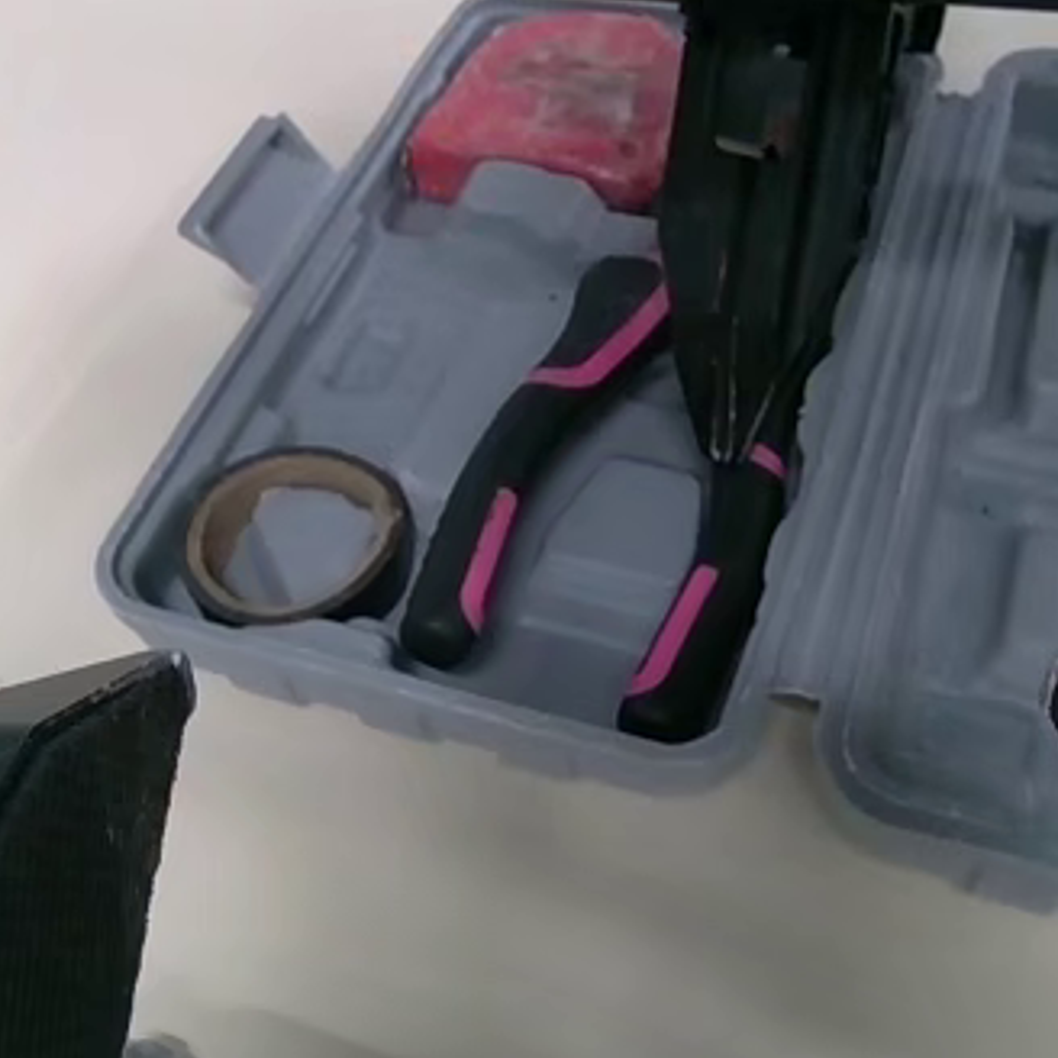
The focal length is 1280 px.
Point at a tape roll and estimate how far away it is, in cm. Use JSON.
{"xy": [227, 508], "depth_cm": 24.4}
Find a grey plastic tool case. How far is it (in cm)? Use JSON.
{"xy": [1024, 498], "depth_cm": 23.1}
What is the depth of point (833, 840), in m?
0.204
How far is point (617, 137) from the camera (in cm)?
28.5
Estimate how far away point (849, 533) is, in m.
0.221
